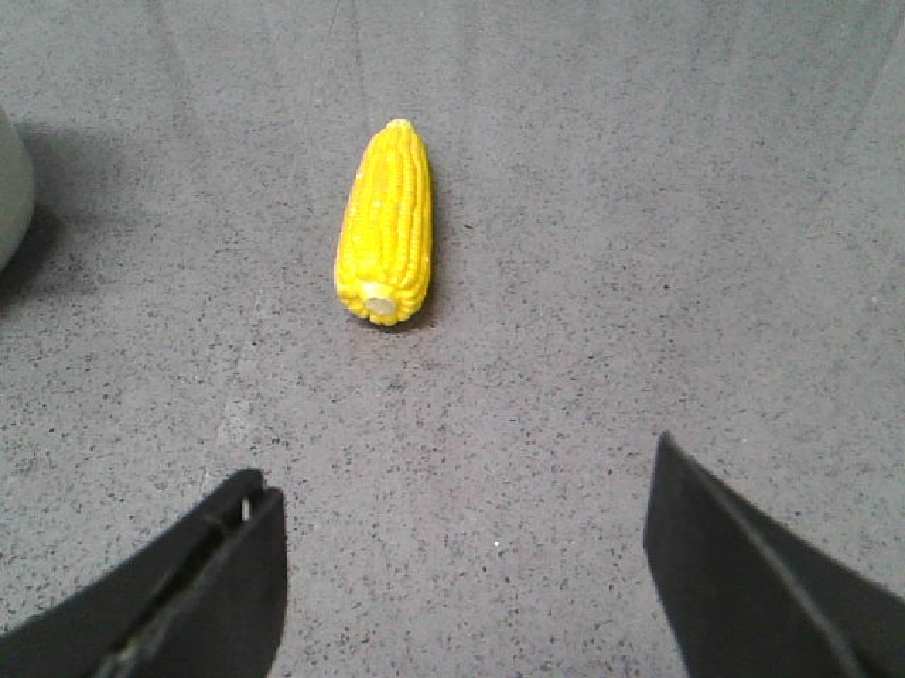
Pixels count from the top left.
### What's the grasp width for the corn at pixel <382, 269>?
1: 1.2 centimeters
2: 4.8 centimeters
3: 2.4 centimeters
2: 4.8 centimeters

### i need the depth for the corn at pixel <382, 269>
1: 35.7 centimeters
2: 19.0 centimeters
1: 35.7 centimeters

